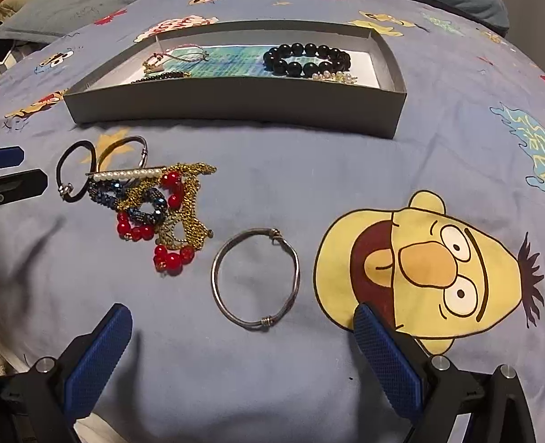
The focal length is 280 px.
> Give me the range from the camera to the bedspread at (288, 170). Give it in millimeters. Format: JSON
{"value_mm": 158}
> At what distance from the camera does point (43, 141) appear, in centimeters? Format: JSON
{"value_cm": 21.0}
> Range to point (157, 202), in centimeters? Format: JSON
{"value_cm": 15.7}
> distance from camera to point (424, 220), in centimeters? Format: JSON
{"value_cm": 13.6}
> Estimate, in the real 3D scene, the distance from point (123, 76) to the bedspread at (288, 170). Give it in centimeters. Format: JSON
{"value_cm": 26.4}
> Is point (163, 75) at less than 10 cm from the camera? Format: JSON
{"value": false}
